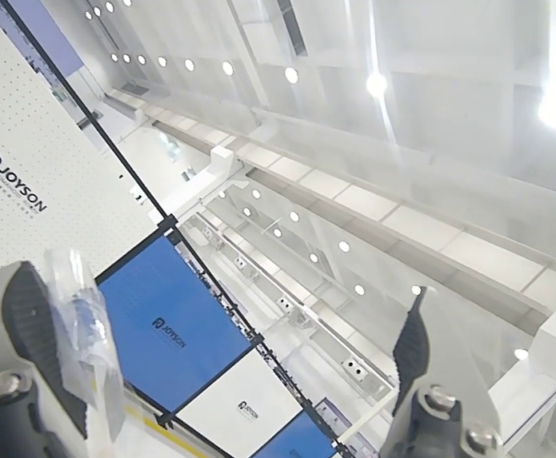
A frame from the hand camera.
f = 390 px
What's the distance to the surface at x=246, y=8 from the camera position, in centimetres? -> Roughly 1067.5cm from the viewpoint.
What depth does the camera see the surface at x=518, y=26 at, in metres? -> Roughly 6.687m from the viewpoint.
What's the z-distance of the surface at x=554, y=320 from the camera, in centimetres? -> The camera is 669.6cm from the surface at x=554, y=320.
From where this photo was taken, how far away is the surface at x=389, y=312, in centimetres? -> Maybe 1248.6cm.
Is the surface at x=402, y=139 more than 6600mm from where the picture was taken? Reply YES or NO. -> YES
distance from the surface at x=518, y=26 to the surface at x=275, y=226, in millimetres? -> Looks like 9127mm.
